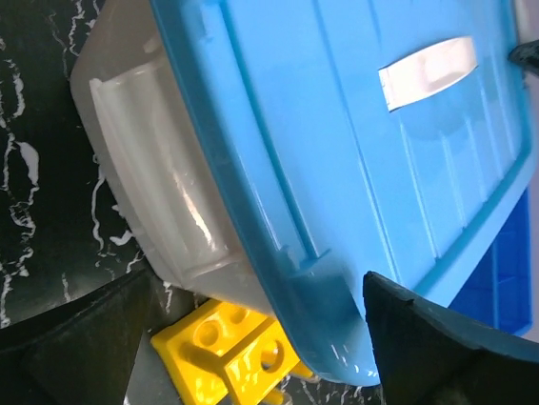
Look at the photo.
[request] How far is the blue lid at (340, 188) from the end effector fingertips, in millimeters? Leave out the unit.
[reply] 51
